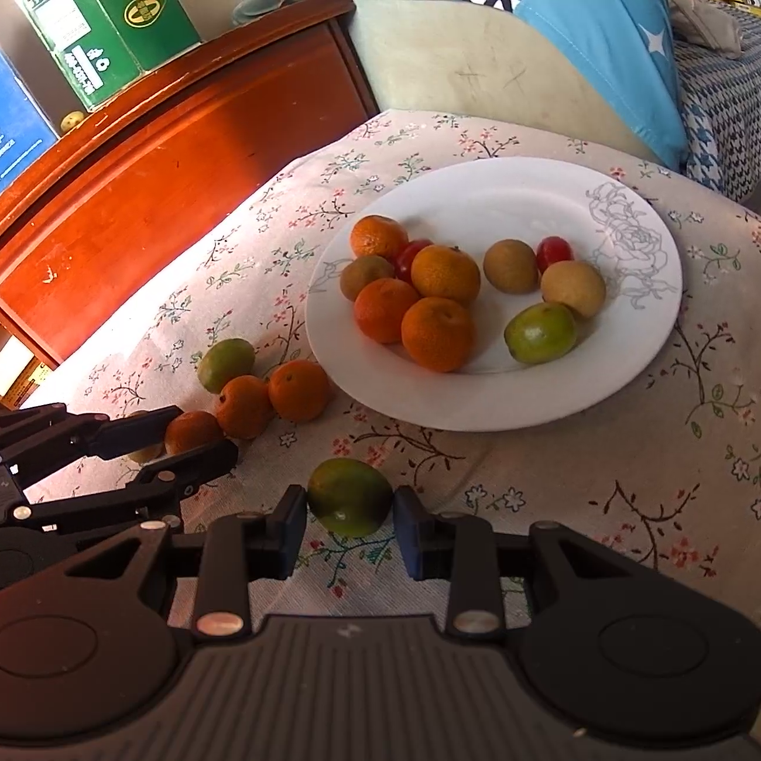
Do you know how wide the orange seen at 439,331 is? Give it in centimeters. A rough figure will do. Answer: 3 centimeters.
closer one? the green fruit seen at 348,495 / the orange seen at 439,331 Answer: The green fruit.
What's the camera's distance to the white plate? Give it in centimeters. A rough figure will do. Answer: 25 centimeters.
